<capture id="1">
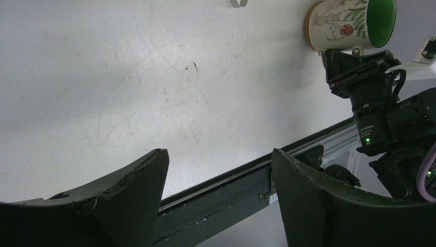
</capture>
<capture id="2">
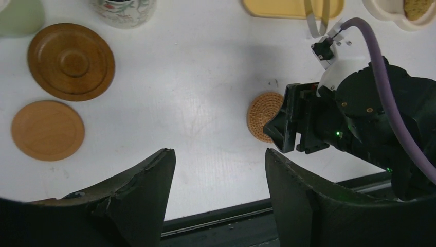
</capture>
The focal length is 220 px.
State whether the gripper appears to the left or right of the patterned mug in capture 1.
left
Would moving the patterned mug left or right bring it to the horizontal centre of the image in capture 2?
right
